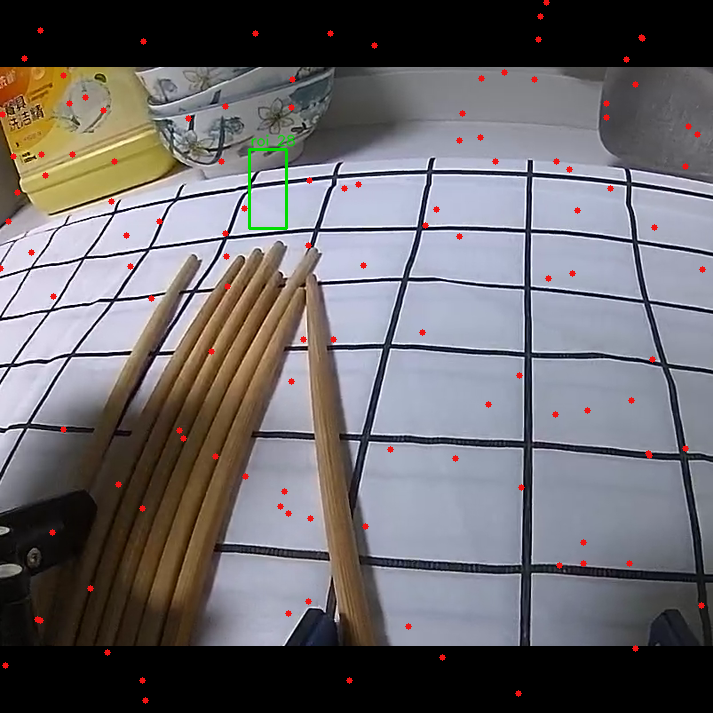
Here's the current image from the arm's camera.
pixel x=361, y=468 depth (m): 0.151
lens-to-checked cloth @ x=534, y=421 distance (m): 0.154
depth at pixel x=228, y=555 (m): 0.138
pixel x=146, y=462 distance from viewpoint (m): 0.165
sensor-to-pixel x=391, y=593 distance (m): 0.122
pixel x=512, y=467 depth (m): 0.143
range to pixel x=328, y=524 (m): 0.138
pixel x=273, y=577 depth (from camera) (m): 0.131
